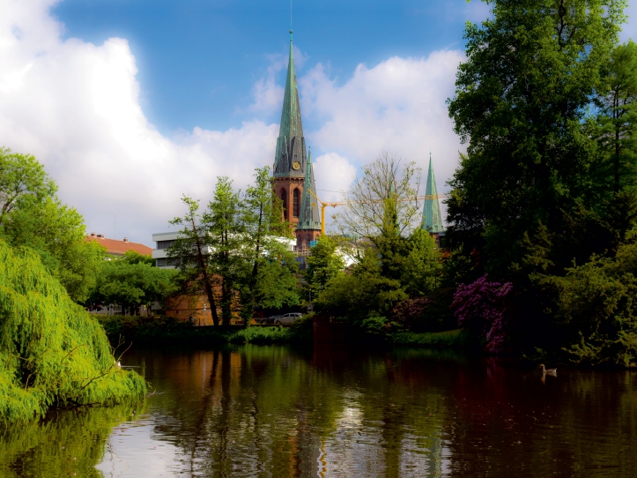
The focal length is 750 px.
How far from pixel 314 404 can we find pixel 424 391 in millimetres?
4968

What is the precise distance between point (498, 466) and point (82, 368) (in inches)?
442

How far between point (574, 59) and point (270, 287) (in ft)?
116

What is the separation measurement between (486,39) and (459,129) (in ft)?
16.9

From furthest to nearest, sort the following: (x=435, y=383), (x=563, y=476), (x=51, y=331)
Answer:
1. (x=435, y=383)
2. (x=51, y=331)
3. (x=563, y=476)

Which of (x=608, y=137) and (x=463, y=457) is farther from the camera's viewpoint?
(x=608, y=137)

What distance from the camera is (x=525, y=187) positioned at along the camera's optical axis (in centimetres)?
4026

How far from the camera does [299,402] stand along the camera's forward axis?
23.9 meters

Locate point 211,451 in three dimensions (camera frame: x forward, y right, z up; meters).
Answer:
(15.54, -2.19, -4.38)

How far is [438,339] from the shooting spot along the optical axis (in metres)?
55.2

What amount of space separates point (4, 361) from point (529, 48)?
3120cm

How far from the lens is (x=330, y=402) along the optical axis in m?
23.8

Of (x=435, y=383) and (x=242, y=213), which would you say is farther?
(x=242, y=213)

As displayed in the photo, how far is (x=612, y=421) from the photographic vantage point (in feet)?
62.5

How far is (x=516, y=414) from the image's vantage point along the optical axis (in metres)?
20.5

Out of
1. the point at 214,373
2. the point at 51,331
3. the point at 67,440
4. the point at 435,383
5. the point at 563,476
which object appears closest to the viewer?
the point at 563,476

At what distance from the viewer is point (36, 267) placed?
20.3 meters

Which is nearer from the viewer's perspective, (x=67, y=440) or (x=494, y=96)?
(x=67, y=440)

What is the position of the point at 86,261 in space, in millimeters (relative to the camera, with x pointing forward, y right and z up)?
(66720, -20440, -1983)

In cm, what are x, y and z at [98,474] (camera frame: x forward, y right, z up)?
(1343, -391, -419)

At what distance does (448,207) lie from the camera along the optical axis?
195 feet

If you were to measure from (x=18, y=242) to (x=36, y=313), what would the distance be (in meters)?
33.9

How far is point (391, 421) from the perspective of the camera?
1989 centimetres
